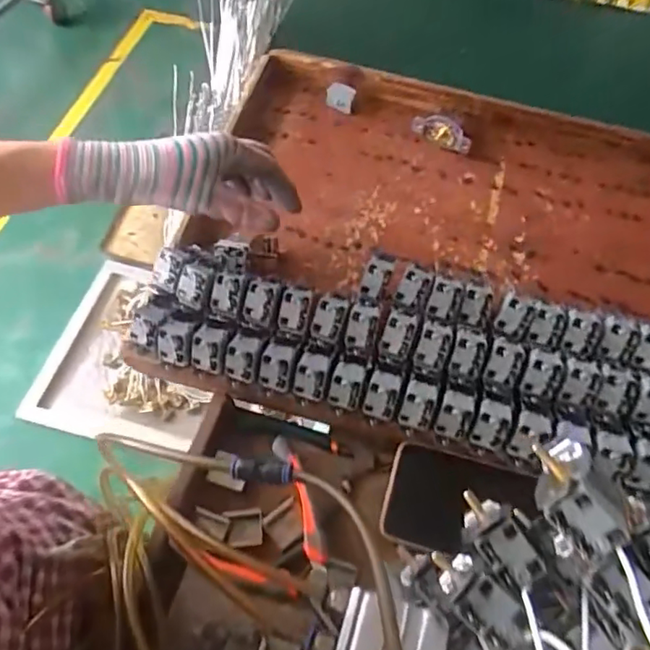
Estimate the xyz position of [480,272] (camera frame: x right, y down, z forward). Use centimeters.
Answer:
(15.1, -5.1, 55.3)

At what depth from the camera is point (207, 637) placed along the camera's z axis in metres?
0.387

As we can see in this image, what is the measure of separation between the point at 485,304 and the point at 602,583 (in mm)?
245

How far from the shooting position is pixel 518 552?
0.283m

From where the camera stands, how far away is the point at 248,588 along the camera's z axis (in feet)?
1.291

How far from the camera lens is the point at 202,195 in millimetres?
408

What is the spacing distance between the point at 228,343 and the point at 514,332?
0.229 m

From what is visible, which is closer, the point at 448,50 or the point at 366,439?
the point at 366,439

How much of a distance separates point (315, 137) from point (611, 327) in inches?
14.30

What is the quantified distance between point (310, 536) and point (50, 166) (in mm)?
308

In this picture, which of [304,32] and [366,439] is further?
[304,32]

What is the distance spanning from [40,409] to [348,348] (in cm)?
101.6

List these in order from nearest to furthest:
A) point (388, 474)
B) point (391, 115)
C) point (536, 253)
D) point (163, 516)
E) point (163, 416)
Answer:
point (163, 516) → point (388, 474) → point (536, 253) → point (391, 115) → point (163, 416)

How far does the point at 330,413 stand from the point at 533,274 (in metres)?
0.254

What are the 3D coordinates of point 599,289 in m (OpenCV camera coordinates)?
(0.267, -0.035, 0.554)

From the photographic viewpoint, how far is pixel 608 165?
62.8cm

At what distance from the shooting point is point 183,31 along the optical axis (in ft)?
6.602

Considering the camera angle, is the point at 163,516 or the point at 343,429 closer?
the point at 163,516

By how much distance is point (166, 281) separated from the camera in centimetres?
47.2

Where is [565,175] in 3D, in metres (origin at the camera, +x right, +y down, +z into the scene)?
(0.263, -0.163, 0.620)

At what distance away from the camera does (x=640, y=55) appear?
2.931 feet

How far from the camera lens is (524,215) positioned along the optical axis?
23.26 inches

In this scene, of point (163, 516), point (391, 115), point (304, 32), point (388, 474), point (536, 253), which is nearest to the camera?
point (163, 516)
